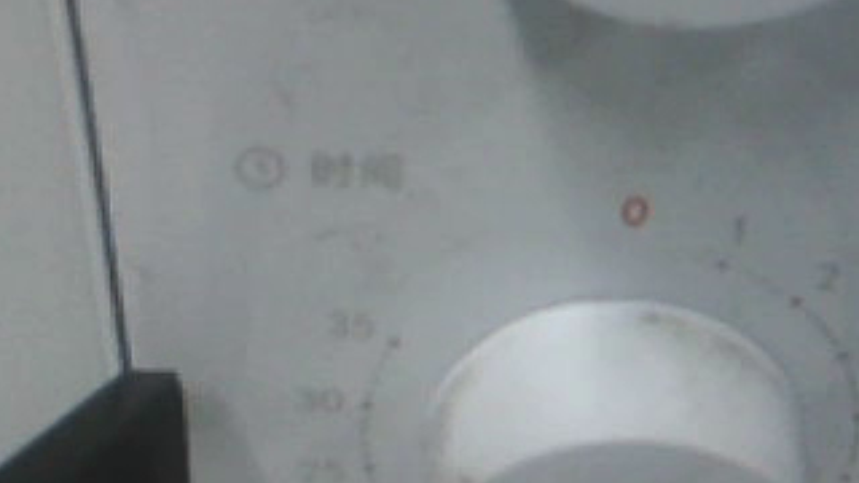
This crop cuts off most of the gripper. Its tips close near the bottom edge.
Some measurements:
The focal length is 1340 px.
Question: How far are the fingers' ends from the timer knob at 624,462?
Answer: 0.8 cm

